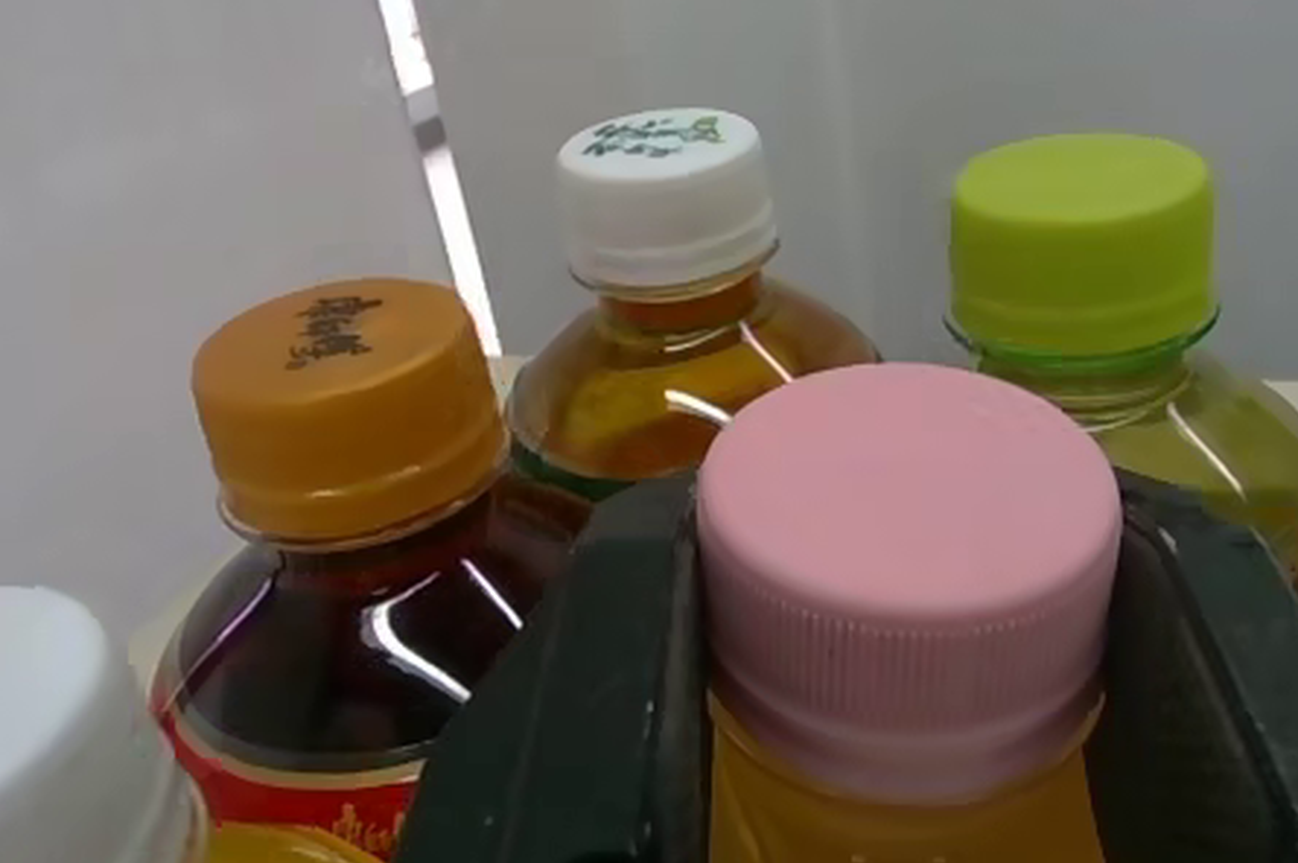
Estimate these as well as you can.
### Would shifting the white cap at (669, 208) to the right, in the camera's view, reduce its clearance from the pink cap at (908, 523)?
yes

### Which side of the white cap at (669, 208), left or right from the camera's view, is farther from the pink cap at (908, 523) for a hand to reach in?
left

